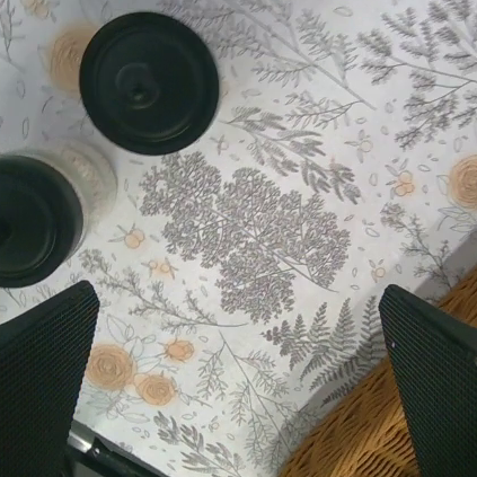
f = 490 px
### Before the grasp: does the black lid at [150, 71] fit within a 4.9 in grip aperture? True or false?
true

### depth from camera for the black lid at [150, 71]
205 mm

